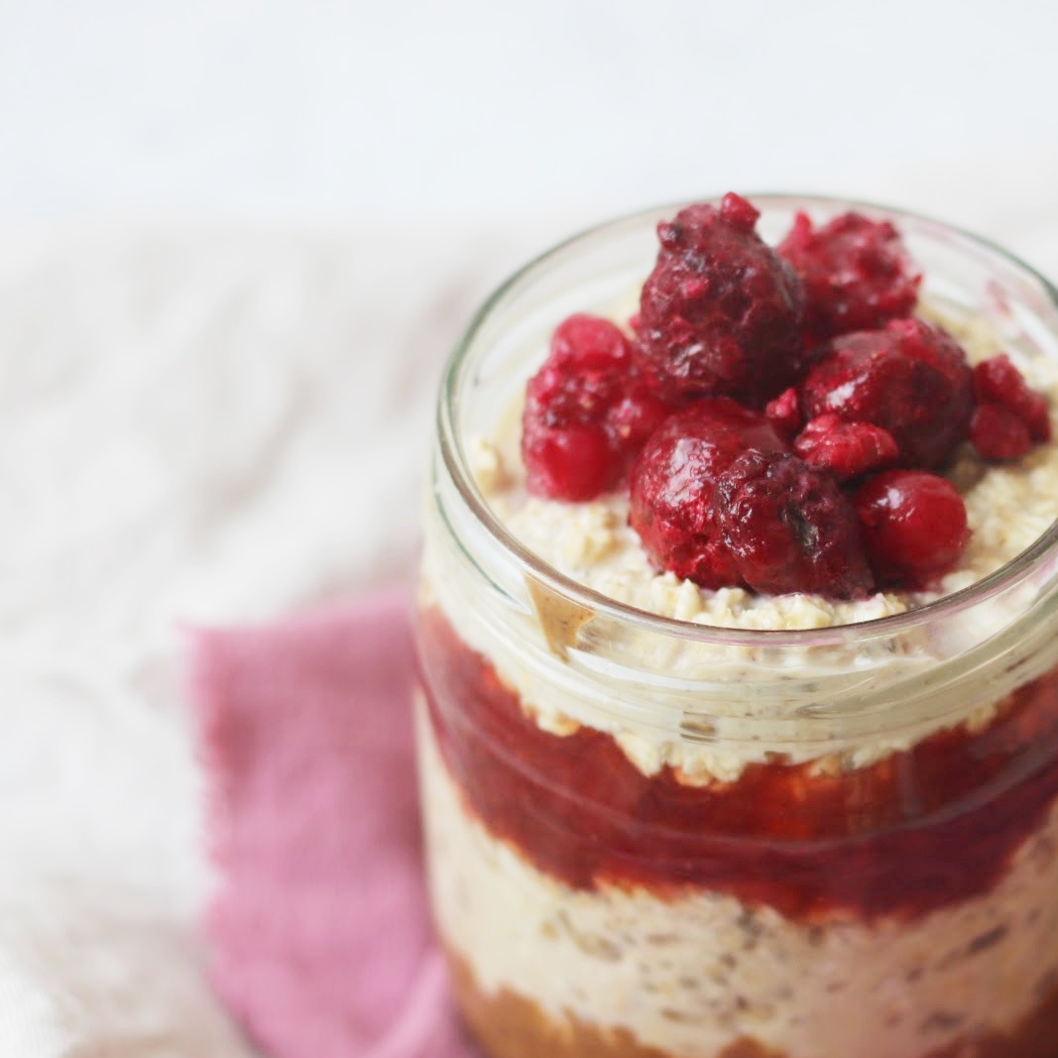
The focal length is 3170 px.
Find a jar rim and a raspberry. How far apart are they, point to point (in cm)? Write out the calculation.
Jar rim: pixel (795, 638), depth ≈ 30.0 cm
Raspberry: pixel (723, 305), depth ≈ 31.5 cm
Gap across the image ≈ 3.4 cm
Depth gap = 31.5 − 30.0 = 1.5 cm
Distance = √(gap across the image² + depth gap²) = √(3.4² + 1.5²) = 3.7 cm
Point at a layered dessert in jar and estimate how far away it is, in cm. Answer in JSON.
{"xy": [776, 681], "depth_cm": 30.3}
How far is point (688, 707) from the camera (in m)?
0.306
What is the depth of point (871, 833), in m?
0.316
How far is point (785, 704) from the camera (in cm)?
30.5
